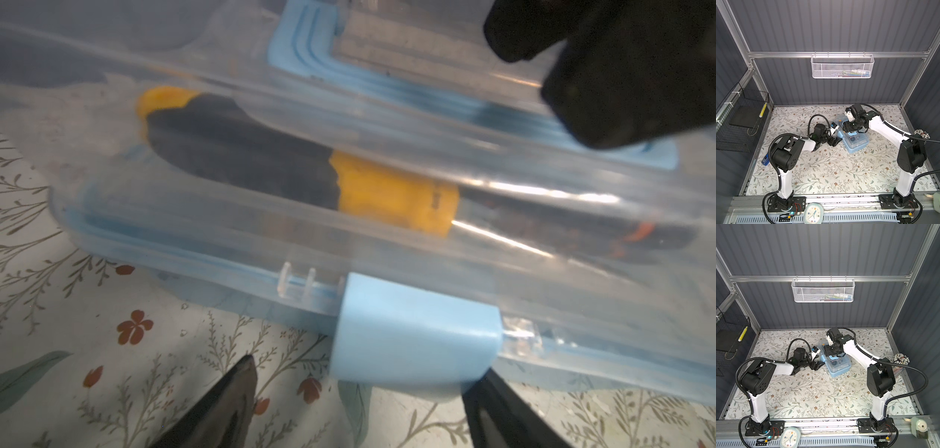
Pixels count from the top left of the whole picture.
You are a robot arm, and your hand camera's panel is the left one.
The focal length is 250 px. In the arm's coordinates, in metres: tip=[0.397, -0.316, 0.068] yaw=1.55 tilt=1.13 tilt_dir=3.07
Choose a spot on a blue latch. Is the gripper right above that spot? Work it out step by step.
Blue latch: at (410, 333)
Spot straight below the gripper: (356, 370)
Offset right in the picture ≈ 0.013 m
Offset up in the picture ≈ 0.003 m
Picture right, in the arm's axes = (cos(yaw), sin(yaw)) = (cos(1.55), sin(1.55)) = (0.021, 1.000)
Picture up, in the arm's axes = (-sin(yaw), cos(yaw)) = (-1.000, 0.021)
Move = offset right * picture right + offset up * picture up = 0.013 * (0.021, 1.000) + 0.003 * (-1.000, 0.021) = (-0.003, 0.013) m
Target = tip + move = (0.397, -0.316) + (-0.003, 0.013) = (0.394, -0.303) m
Length of the move = sqrt((-0.003)^2 + 0.013^2) = 0.013 m
Lined up (within 0.02 m)? 0.013 < 0.02, so yes
